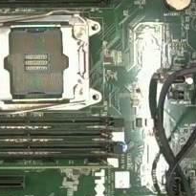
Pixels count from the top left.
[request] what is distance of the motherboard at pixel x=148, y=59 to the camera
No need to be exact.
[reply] Depth: 12 inches.
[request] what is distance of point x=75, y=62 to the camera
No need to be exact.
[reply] Depth: 12 inches.
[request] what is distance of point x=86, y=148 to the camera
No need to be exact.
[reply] Depth: 12 inches.
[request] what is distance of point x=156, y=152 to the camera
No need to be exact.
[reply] Depth: 13 inches.
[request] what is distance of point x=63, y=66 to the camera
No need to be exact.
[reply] Depth: 12 inches.
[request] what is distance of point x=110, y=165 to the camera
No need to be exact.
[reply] Depth: 12 inches.
